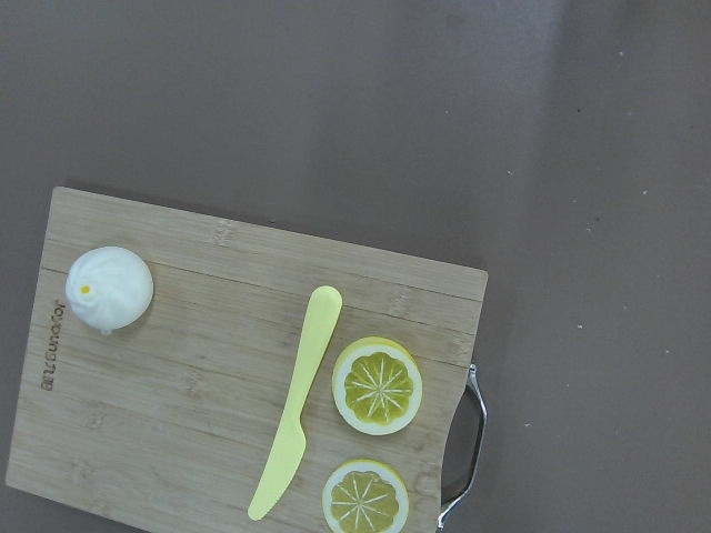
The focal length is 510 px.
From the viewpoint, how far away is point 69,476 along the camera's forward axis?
1.280ft

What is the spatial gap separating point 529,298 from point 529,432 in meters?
0.091

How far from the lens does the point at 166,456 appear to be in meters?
0.376

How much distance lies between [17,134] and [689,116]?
0.498 meters

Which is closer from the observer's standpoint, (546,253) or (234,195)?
(546,253)

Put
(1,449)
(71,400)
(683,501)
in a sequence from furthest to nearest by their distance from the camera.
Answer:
1. (1,449)
2. (71,400)
3. (683,501)

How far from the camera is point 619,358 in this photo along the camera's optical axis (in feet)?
1.107

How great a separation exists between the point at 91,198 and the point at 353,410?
9.90 inches

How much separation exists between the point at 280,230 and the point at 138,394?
163 millimetres

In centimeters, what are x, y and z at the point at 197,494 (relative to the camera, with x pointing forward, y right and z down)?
(37.1, -11.6, 16.6)

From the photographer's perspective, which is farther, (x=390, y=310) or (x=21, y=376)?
(x=21, y=376)

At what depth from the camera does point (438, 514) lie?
34.2 centimetres

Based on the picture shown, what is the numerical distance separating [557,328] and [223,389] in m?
0.235

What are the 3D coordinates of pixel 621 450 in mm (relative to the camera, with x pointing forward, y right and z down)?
(338, 174, 122)

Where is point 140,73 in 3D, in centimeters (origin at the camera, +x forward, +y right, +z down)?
(39.7, -16.7, -14.8)

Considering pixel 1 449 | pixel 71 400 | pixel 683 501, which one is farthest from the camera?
pixel 1 449

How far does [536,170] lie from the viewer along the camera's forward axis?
1.134 ft

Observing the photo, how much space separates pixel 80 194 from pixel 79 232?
0.029 metres

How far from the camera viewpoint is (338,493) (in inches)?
13.75

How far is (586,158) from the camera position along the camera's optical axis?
1.116ft

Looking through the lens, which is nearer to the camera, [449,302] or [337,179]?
[449,302]

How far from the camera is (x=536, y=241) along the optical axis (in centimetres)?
34.6

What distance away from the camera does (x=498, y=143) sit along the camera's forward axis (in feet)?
1.148
